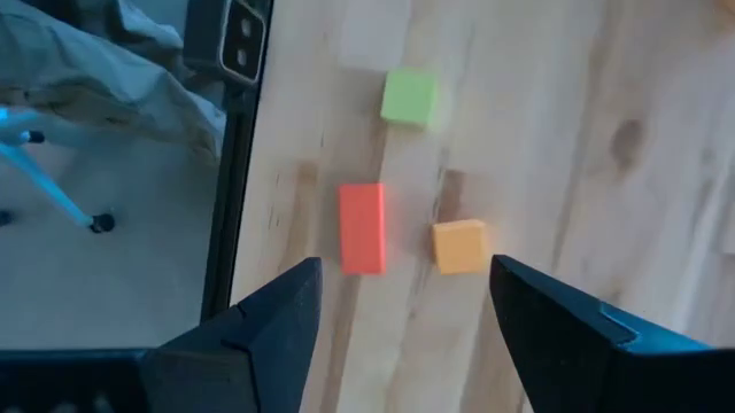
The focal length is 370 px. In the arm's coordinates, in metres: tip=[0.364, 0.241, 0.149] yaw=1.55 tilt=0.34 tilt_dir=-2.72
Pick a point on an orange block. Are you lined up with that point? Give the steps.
Orange block: at (461, 246)
Going straight down, the gripper lands at: (422, 222)
Offset right in the image ≈ 0.024 m
Offset up in the image ≈ -0.012 m
Image right, in the arm's axes = (cos(yaw), sin(yaw)) = (cos(1.55), sin(1.55)) = (0.021, 1.000)
Image up, in the arm's axes = (-sin(yaw), cos(yaw)) = (-1.000, 0.021)
Move = offset right × image right + offset up × image up = 0.024 × (0.021, 1.000) + (-0.012) × (-1.000, 0.021) = (0.013, 0.024) m
New position = tip + move = (0.364, 0.241) + (0.013, 0.024) = (0.377, 0.265) m
Distance to move = √(0.013² + 0.024²) = 0.027 m
Lined up (within 0.02 m)? 0.027 ≥ 0.02, so no
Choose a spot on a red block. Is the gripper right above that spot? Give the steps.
Red block: at (362, 227)
Going straight down, the gripper lands at: (422, 222)
Offset right in the image ≈ -0.039 m
Offset up in the image ≈ -0.003 m
Image right, in the arm's axes = (cos(yaw), sin(yaw)) = (cos(1.55), sin(1.55)) = (0.021, 1.000)
Image up, in the arm's axes = (-sin(yaw), cos(yaw)) = (-1.000, 0.021)
Move = offset right × image right + offset up × image up = -0.039 × (0.021, 1.000) + (-0.003) × (-1.000, 0.021) = (0.002, -0.039) m
New position = tip + move = (0.364, 0.241) + (0.002, -0.039) = (0.366, 0.202) m
Distance to move = √(0.002² + (-0.039)²) = 0.039 m
Lined up (within 0.02 m)? 0.039 ≥ 0.02, so no
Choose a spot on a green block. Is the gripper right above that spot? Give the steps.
Green block: at (409, 94)
Going straight down, the gripper lands at: (422, 222)
Offset right in the image ≈ -0.008 m
Offset up in the image ≈ 0.080 m
Image right, in the arm's axes = (cos(yaw), sin(yaw)) = (cos(1.55), sin(1.55)) = (0.021, 1.000)
Image up, in the arm's axes = (-sin(yaw), cos(yaw)) = (-1.000, 0.021)
Move = offset right × image right + offset up × image up = -0.008 × (0.021, 1.000) + 0.080 × (-1.000, 0.021) = (-0.080, -0.006) m
New position = tip + move = (0.364, 0.241) + (-0.080, -0.006) = (0.284, 0.235) m
Distance to move = √((-0.080)² + (-0.006)²) = 0.080 m
Lined up (within 0.02 m)? 0.080 ≥ 0.02, so no
